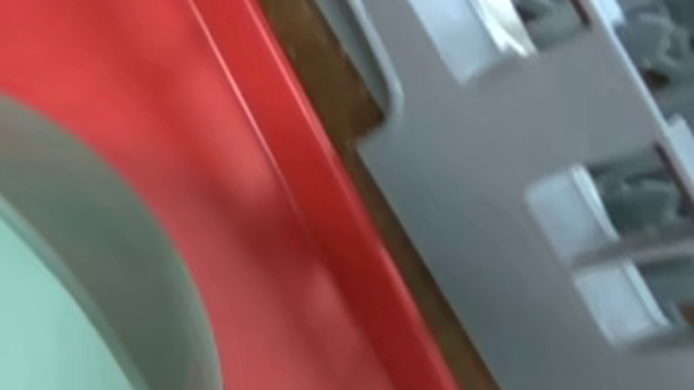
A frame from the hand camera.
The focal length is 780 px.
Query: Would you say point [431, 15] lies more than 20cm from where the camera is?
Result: yes
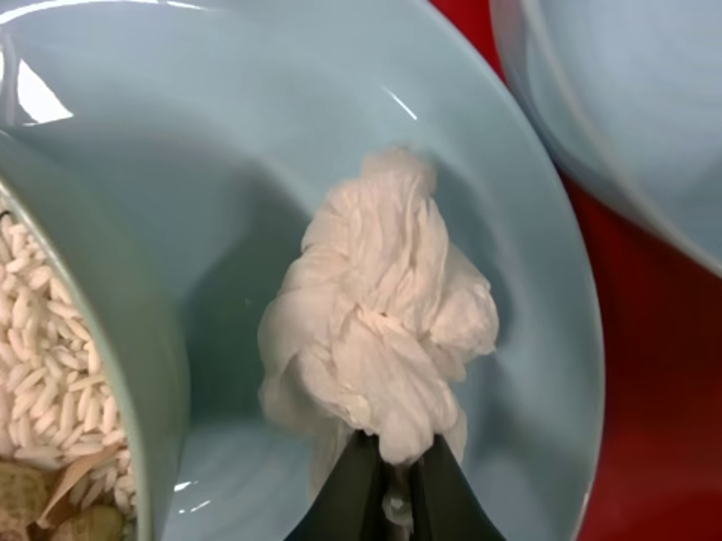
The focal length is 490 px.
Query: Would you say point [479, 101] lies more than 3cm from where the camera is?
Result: yes
